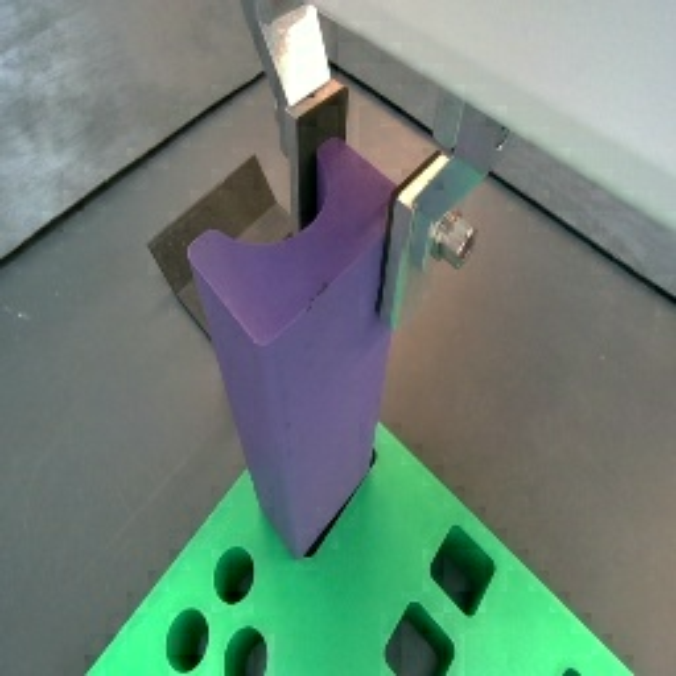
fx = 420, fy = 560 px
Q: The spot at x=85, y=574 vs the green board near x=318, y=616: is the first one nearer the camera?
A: Nope.
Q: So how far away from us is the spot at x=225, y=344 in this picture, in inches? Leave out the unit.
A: 5.0
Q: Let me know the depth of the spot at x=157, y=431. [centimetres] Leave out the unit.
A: 31.2
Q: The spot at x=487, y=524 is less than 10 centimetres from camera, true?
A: Nope.
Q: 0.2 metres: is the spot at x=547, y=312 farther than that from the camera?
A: Yep.
